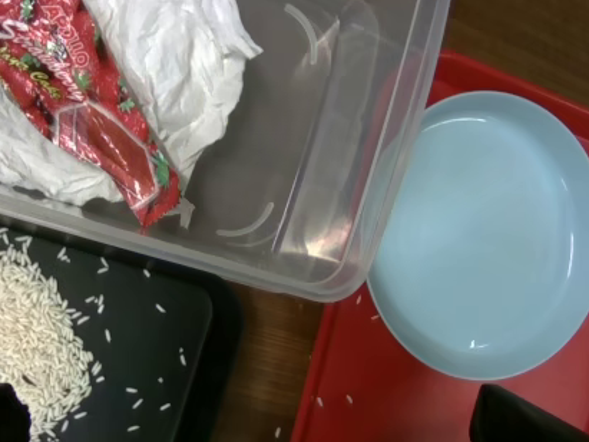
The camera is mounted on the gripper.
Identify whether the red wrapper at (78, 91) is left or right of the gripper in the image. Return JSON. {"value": "left"}
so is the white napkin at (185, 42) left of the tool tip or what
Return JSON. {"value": true}
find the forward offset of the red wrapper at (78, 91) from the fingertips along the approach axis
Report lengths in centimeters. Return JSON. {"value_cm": 16.1}
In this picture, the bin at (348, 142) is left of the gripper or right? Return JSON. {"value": "right"}
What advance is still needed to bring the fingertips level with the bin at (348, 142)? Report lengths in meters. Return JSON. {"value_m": 0.216}
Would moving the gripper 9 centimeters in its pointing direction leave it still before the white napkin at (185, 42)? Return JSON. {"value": true}
